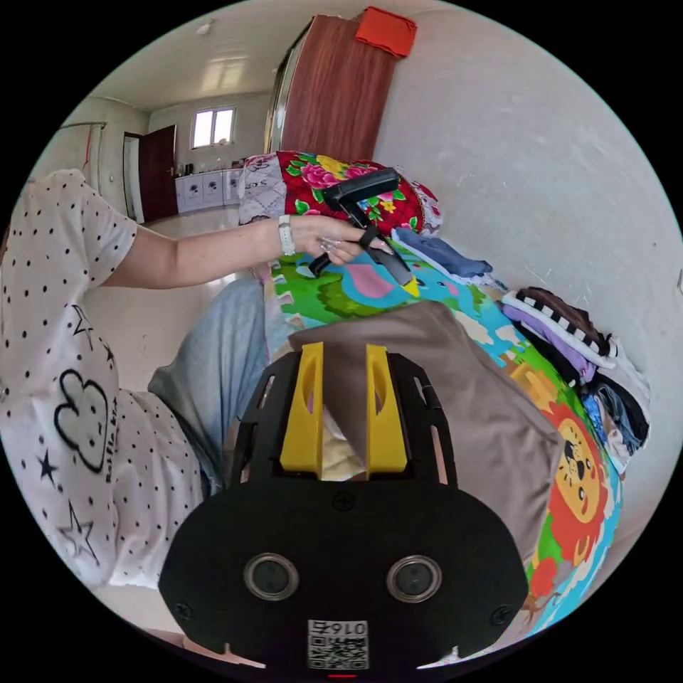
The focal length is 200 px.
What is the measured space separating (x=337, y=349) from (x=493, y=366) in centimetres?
37.4

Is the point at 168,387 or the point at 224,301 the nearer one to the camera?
the point at 168,387

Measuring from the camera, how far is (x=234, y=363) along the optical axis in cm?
57.2

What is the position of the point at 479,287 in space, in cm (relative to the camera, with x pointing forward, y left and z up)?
(90.1, -75.2, 31.7)

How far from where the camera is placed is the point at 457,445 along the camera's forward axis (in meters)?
0.270

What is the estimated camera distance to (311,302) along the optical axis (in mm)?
521

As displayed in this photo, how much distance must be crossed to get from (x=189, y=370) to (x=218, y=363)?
0.296 ft

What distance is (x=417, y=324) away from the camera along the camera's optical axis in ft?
1.533

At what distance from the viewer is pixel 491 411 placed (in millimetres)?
310

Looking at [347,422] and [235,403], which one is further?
[235,403]

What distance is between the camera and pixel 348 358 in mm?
380

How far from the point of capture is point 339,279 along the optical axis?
0.625 meters

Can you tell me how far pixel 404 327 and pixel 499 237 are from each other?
1224mm

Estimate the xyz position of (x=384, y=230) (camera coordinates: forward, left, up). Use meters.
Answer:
(1.061, -0.263, 0.681)

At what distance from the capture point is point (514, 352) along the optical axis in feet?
1.766

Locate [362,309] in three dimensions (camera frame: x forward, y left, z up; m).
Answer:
(0.527, -0.060, 0.099)

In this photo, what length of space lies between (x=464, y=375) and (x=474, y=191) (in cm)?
147.0

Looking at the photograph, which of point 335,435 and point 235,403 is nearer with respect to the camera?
point 335,435

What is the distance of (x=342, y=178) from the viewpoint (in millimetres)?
1021

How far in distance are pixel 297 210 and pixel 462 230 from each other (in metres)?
1.173

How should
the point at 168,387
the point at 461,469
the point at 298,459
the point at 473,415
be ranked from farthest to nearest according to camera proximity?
the point at 168,387, the point at 473,415, the point at 461,469, the point at 298,459

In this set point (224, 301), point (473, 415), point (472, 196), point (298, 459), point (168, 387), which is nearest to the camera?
point (298, 459)

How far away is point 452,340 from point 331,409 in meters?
0.327
